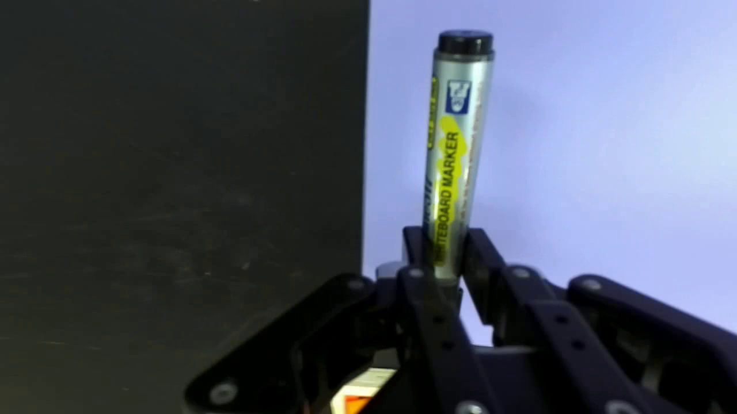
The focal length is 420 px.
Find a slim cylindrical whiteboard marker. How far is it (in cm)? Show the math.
Location: (455, 155)
Opposite edges: (427, 156), (478, 160)
Size in pixels = sqrt((478 - 427)^2 + (160 - 156)^2) = 51 px
Real size: about 1.7 cm
Distance from the camera = focal length * real size / size in pixels = 420 * 1.7 / 51 = 14.0 cm
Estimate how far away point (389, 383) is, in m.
0.088
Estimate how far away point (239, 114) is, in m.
0.218
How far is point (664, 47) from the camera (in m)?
0.178
